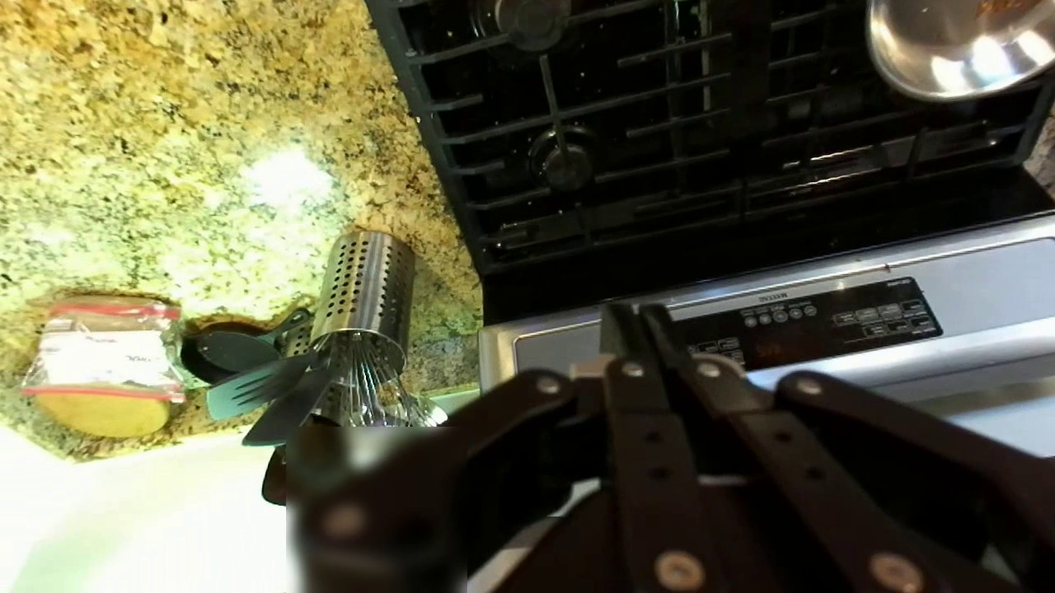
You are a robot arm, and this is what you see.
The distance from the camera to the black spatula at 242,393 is 66.9 centimetres.
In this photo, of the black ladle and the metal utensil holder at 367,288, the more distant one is the black ladle.
